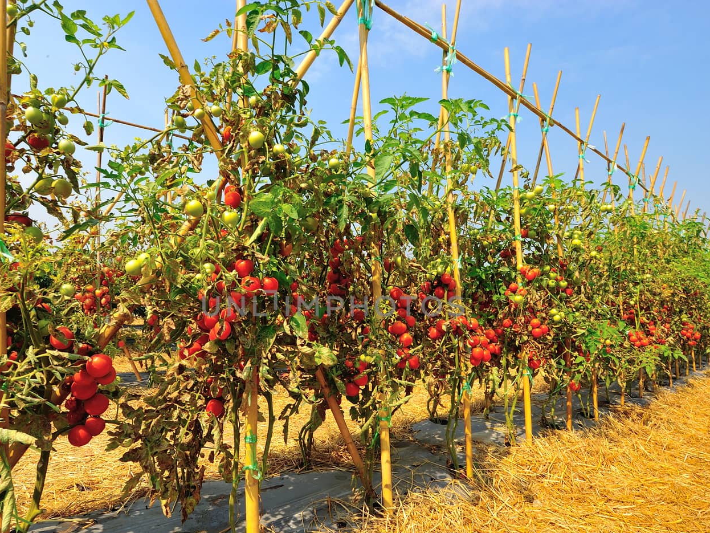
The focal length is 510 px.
Which is closer to where the photo was taken from, the bamboo stake located at <516, 243> or the spot at <48, 158>? Answer in a sentence.
Of the two, the bamboo stake located at <516, 243> and the spot at <48, 158>, the one nearest the camera is the spot at <48, 158>.

Looking at this photo, what's the depth of the spot at <554, 242> in meters? Answer in a sentence.
From the lens, the spot at <554, 242> is about 2.66 meters away.

Camera distance of the spot at <30, 418> in meters? Answer in a sentence.
The spot at <30, 418> sits 1.66 meters from the camera.

At what distance from the camera does the spot at <286, 101> appear in meters? Answer in a sentence.
The spot at <286, 101> appears at a camera distance of 1.83 meters.

Straight-line distance, the spot at <286, 101> to the bamboo stake located at <516, 243> in meters? Answer in a sentence.
The direct distance between the spot at <286, 101> and the bamboo stake located at <516, 243> works out to 1.35 meters.

